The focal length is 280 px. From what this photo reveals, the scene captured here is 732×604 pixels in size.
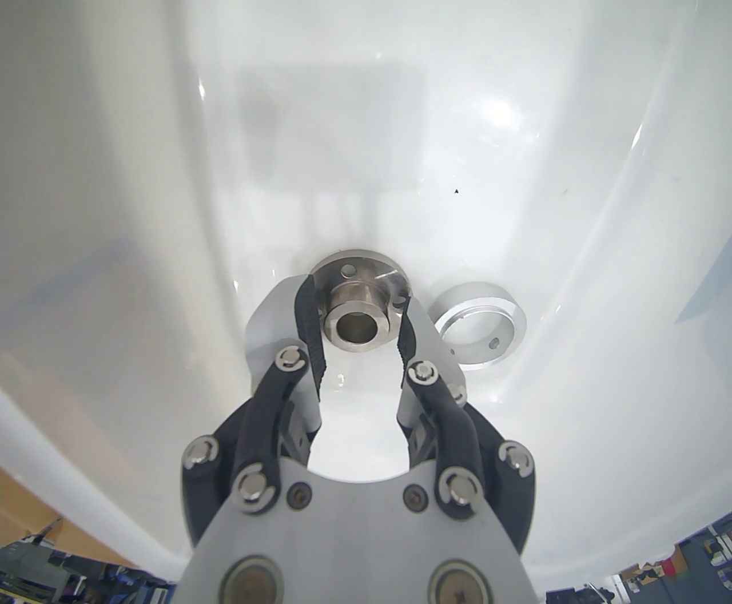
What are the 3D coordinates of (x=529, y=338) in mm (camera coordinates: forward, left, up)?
(157, -100, -19)

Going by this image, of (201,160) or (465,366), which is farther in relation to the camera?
(465,366)

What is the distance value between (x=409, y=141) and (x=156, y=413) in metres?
0.17

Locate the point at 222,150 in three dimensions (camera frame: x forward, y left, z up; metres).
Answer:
(0.103, 0.052, 0.060)

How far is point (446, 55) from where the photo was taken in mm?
87

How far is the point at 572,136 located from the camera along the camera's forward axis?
0.328 ft

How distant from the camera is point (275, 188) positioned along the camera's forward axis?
11.1 cm

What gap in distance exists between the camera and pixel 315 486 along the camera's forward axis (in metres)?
0.06

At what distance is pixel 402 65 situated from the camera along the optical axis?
0.292 ft

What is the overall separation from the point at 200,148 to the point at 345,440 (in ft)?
0.68

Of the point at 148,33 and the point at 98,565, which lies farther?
the point at 98,565

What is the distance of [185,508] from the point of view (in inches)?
2.43

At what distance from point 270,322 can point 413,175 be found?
0.08 m

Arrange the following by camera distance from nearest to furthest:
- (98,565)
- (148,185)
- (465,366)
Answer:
(148,185)
(465,366)
(98,565)

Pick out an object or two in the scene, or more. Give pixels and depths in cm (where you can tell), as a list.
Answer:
- flanged bushing [358,327]: 12.5 cm
- aluminium ring [476,324]
- white tray [170,170]: 10.7 cm

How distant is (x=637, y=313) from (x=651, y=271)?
0.03m

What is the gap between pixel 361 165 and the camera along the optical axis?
0.349 ft

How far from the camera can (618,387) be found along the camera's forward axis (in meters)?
0.18
